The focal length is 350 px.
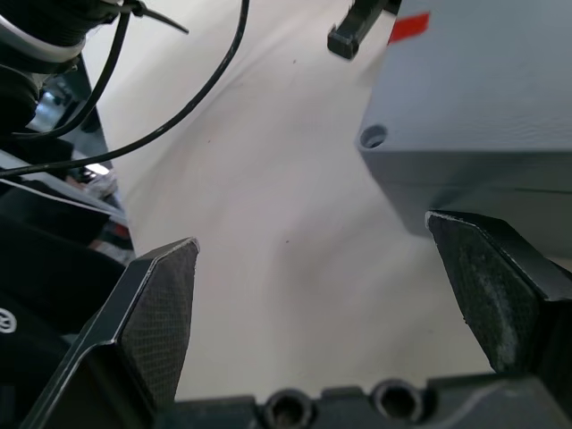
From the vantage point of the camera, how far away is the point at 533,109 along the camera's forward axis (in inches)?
2.62

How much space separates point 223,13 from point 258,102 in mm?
122

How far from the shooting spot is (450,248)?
92 millimetres

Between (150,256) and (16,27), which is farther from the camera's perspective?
(16,27)

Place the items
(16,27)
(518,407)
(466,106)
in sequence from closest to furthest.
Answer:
(518,407), (466,106), (16,27)

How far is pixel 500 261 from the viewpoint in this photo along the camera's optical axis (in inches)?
2.69

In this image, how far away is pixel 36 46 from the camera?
196 millimetres

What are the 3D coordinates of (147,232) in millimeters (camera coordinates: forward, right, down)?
(201, -80, 12)

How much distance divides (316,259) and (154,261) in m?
0.08

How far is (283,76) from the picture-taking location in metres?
0.21

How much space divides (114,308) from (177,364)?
0.077 ft

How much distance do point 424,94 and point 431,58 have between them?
11 mm

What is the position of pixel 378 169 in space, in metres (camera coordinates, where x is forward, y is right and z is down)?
(0.087, 0.023, -0.011)

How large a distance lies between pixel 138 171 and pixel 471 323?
0.706ft

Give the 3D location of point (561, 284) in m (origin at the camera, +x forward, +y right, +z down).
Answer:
(0.060, 0.048, 0.013)

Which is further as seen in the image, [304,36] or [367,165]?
[304,36]

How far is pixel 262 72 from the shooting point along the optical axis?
0.729 ft

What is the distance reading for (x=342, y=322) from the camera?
0.12m

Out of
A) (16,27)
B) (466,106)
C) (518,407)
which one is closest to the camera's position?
(518,407)

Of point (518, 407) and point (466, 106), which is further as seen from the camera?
point (466, 106)

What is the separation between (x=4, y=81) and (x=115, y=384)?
232 millimetres

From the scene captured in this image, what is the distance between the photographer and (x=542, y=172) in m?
0.07

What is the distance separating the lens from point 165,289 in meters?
0.08
